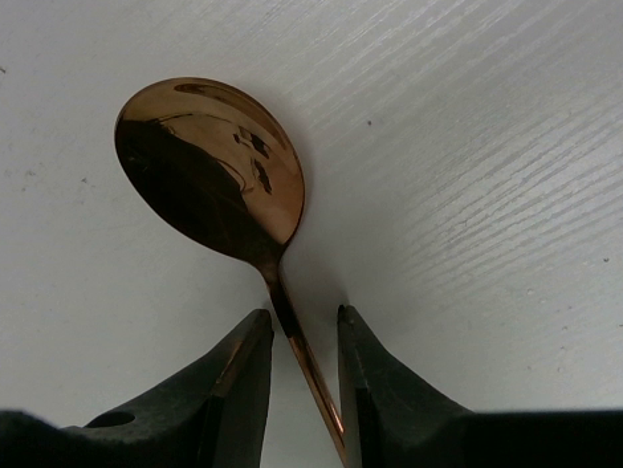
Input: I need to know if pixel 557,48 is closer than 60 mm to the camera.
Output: no
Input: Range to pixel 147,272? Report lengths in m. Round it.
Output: 0.15 m
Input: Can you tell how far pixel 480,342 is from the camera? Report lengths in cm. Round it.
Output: 16 cm
